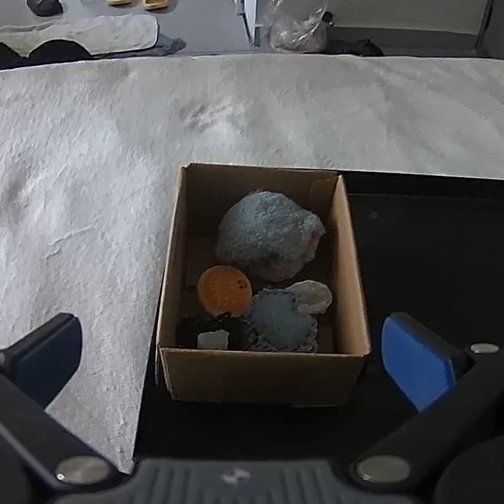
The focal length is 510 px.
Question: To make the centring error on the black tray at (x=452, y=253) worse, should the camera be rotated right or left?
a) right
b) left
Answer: b)

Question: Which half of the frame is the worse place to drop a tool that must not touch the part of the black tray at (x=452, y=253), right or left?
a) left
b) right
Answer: b)

